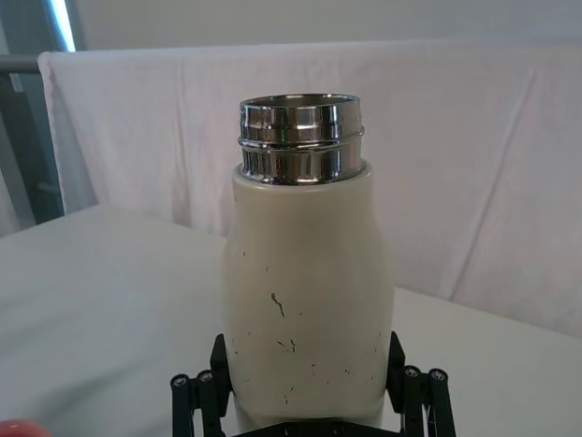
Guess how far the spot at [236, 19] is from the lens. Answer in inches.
33.0
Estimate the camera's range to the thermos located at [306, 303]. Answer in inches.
4.8
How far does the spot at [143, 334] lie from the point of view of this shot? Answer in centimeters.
41.5
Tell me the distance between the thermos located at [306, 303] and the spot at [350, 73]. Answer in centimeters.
44.4
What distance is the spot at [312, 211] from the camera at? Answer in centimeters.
11.4
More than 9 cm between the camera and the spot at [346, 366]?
Yes.
